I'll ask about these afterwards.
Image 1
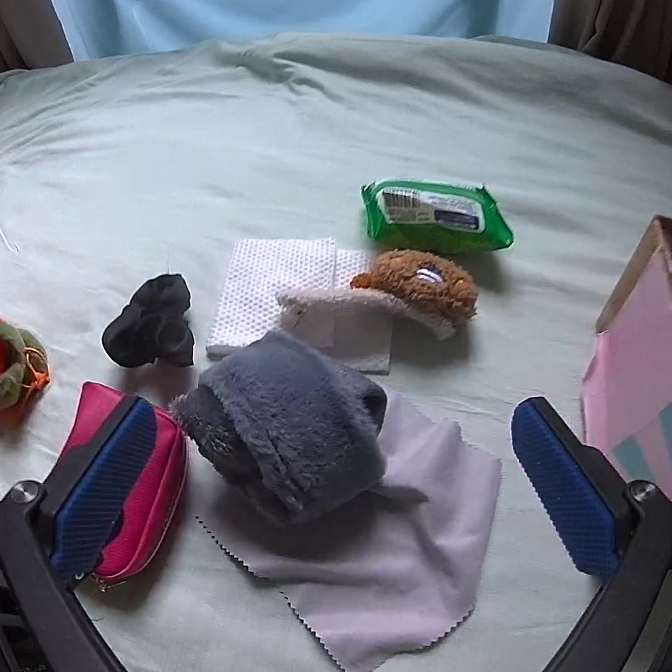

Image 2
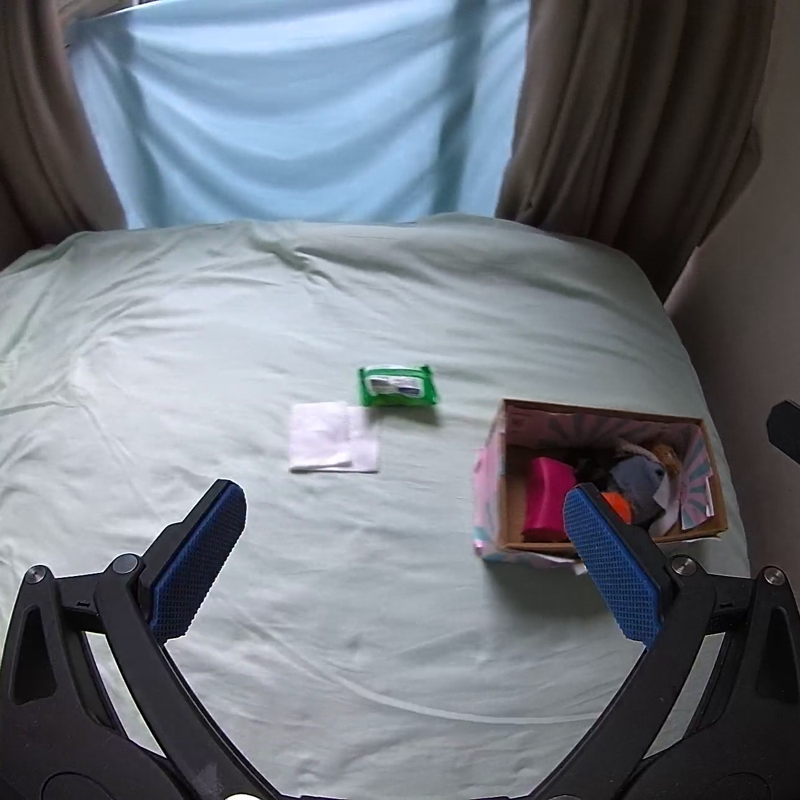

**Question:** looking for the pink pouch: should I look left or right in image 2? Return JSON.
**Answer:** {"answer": "right"}

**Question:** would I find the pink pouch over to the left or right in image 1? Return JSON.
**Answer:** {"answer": "left"}

